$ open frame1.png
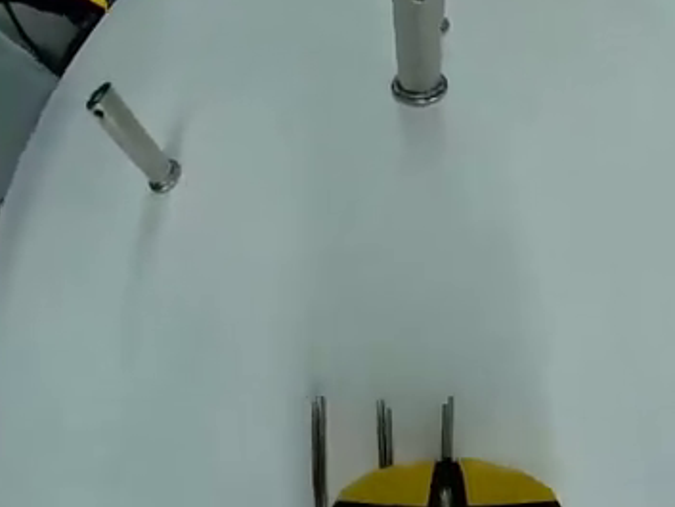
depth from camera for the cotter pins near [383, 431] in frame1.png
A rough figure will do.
approximately 12 cm
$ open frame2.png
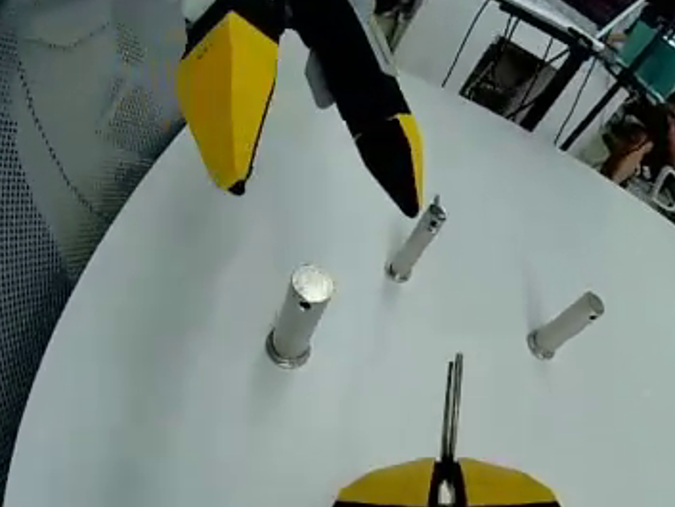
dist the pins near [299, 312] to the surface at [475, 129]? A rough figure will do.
approximately 40 cm
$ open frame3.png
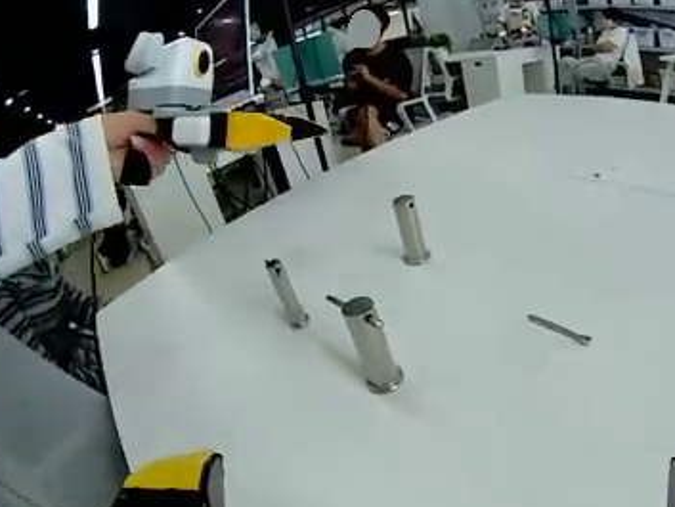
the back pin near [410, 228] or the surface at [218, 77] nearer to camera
the back pin near [410, 228]
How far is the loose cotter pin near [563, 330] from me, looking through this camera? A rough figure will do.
approximately 24 cm
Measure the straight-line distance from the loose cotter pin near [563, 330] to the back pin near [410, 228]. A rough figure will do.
approximately 17 cm
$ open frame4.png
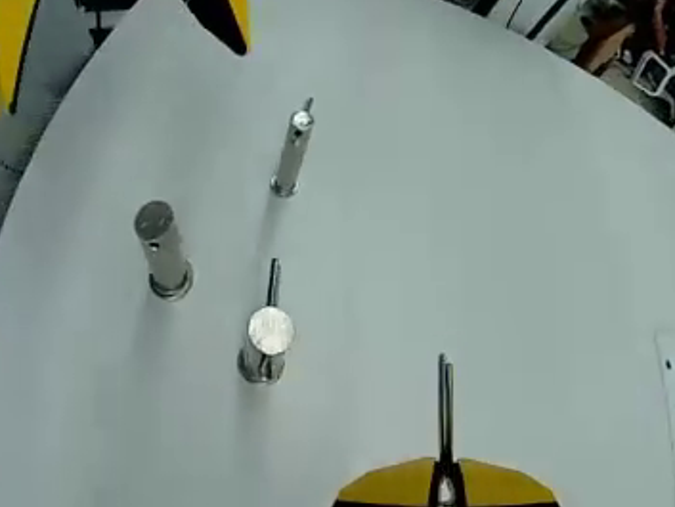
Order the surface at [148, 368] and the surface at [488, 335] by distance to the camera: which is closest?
the surface at [148, 368]
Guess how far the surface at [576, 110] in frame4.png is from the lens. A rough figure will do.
approximately 45 cm
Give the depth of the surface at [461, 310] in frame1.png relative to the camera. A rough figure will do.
approximately 13 cm
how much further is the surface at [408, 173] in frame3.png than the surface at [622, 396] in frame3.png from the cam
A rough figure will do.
approximately 44 cm
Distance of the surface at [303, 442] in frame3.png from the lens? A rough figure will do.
approximately 23 cm
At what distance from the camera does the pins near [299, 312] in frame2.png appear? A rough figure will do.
approximately 18 cm
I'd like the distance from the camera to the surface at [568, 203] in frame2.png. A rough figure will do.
approximately 45 cm
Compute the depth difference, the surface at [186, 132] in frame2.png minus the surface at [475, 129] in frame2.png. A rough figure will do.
approximately -17 cm
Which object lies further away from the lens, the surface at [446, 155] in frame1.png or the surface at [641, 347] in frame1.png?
the surface at [446, 155] in frame1.png
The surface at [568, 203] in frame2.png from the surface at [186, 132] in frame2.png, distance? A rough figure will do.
approximately 44 cm
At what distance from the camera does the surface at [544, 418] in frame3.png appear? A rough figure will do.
approximately 19 cm
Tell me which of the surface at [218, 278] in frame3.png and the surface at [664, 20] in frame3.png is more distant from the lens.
the surface at [664, 20] in frame3.png
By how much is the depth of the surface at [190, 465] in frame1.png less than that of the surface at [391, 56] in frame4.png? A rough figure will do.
24 cm
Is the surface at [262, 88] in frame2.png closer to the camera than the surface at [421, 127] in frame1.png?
yep
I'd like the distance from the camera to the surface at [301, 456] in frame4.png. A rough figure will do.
approximately 20 cm
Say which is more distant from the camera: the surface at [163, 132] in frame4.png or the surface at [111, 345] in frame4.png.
the surface at [163, 132] in frame4.png
